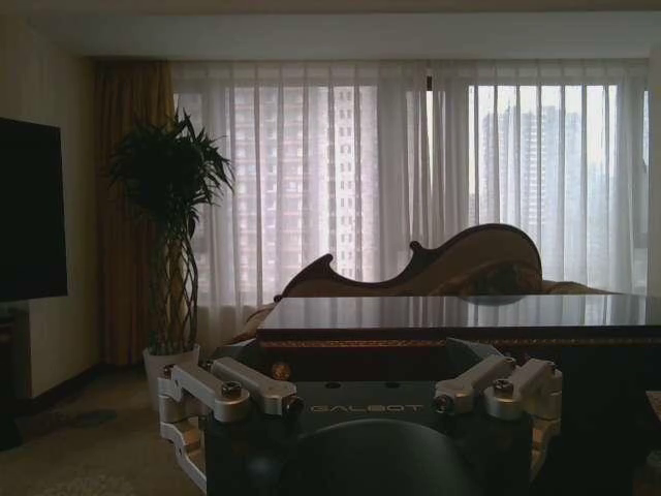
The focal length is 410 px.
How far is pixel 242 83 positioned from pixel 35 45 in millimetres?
1265

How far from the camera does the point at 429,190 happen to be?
3.129 metres

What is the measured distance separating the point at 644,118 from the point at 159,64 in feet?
12.076

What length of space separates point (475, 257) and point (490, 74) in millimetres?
1566

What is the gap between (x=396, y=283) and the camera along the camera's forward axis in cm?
253.0

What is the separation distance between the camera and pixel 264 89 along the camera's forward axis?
3.062 m

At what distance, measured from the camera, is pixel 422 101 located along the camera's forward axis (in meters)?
3.094

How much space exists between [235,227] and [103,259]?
967 millimetres

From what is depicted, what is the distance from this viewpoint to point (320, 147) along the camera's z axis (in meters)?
3.086

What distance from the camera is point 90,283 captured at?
289.5 centimetres

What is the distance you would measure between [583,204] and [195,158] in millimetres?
2850

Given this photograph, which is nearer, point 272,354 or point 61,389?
point 272,354

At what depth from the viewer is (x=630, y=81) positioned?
3119 mm

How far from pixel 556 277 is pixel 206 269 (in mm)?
2708

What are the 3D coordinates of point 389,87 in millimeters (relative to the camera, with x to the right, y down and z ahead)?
(442, -1264, 3081)

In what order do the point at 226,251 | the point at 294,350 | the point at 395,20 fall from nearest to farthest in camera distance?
the point at 294,350 → the point at 395,20 → the point at 226,251

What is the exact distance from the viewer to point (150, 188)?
2315mm

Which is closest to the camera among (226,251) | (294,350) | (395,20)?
(294,350)

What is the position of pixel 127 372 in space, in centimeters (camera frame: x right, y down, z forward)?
(-150.6, 87.7, 298.8)

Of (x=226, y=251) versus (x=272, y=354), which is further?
(x=226, y=251)

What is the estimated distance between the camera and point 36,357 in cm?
236.0

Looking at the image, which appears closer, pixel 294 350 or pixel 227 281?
pixel 294 350

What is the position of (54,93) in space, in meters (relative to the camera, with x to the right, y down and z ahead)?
(-1.723, -0.996, 2.508)
